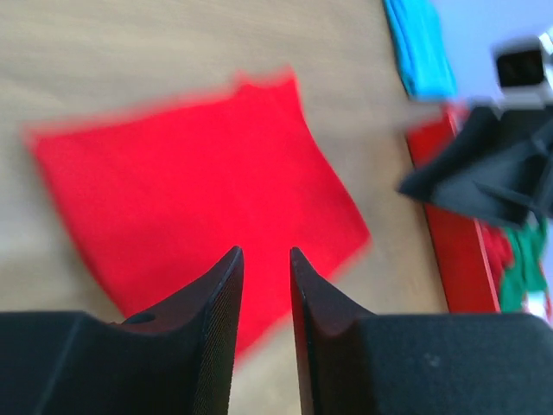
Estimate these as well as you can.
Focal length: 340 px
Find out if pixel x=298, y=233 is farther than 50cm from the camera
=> No
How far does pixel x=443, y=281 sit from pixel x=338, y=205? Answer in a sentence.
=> The distance separating pixel x=338, y=205 and pixel x=443, y=281 is roughly 28.2cm.
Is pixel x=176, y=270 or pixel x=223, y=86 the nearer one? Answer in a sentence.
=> For pixel x=176, y=270 versus pixel x=223, y=86, closer to the camera is pixel x=176, y=270.
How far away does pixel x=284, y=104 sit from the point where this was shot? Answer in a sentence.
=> The distance from the camera to pixel x=284, y=104 is 35.5cm.
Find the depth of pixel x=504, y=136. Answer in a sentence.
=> The range from the camera to pixel x=504, y=136 is 25.6cm.
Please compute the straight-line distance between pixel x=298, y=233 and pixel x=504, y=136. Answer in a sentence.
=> The actual distance between pixel x=298, y=233 and pixel x=504, y=136 is close to 19.0cm.
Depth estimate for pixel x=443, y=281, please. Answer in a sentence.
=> The range from the camera to pixel x=443, y=281 is 54.2cm.
